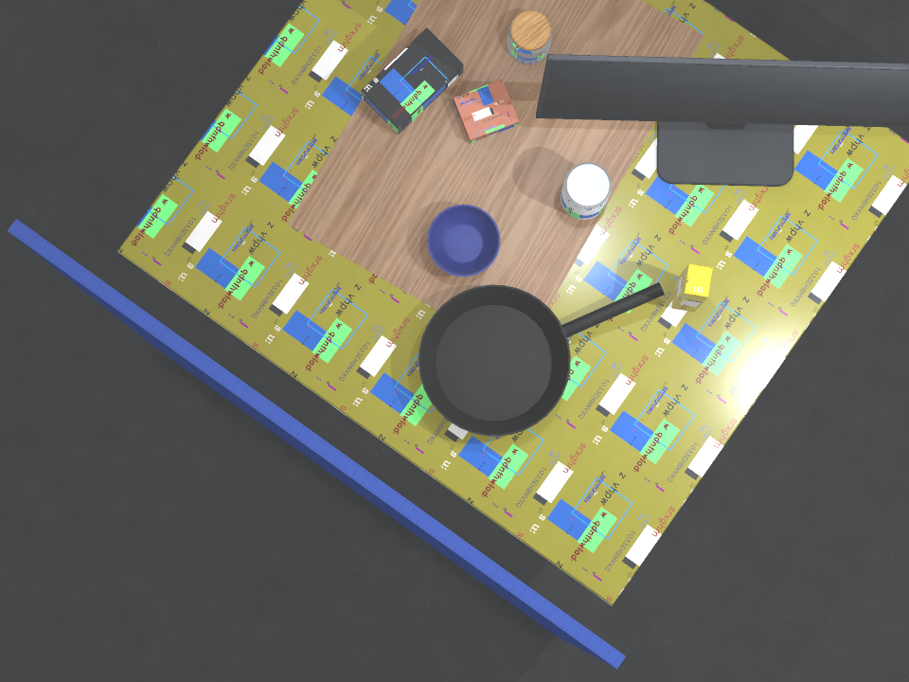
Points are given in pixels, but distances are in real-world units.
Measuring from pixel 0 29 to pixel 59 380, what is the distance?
73.2cm

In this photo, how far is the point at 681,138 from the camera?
3.42 m

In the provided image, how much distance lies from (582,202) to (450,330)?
298 millimetres

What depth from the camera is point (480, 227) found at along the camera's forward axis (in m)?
3.40

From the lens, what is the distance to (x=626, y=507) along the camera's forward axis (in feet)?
11.04

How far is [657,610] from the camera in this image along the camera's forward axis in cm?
422.7

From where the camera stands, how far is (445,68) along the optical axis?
11.098 ft

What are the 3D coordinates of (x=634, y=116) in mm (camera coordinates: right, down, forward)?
(280, -348, 3304)

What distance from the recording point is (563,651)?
421.7 centimetres

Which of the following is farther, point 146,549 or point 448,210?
point 146,549

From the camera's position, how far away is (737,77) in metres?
3.03

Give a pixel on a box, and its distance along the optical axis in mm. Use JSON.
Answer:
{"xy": [692, 288], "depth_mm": 3219}

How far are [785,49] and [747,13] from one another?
0.11 meters

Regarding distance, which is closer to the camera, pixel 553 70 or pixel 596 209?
pixel 553 70

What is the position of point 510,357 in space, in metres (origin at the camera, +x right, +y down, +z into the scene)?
(0.090, 0.026, 3.386)

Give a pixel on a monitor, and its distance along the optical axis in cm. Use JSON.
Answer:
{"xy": [724, 107], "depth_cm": 322.2}

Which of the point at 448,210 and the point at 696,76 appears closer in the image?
the point at 696,76

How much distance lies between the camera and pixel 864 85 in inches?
120.43

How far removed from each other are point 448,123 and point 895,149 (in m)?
0.72
